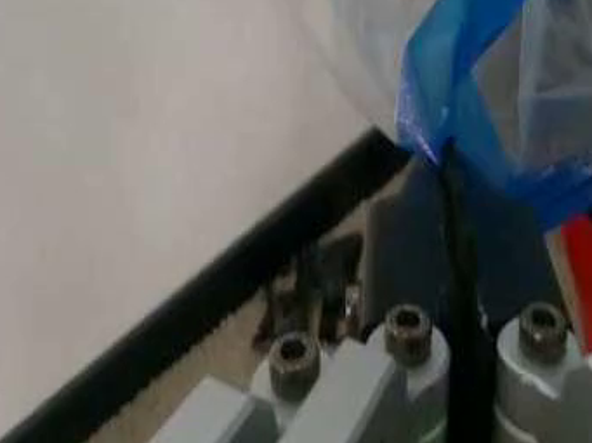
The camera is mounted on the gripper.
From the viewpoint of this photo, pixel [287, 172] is 0.552 metres away.
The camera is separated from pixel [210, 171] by 0.531 metres.
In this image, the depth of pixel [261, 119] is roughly 0.524 metres.
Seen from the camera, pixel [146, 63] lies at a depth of 0.479 metres.
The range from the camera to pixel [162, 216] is 0.536 metres.
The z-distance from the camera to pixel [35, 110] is 0.472 metres.
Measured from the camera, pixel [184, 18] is 0.473 metres away.
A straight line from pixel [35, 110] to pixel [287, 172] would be 0.211 metres long.
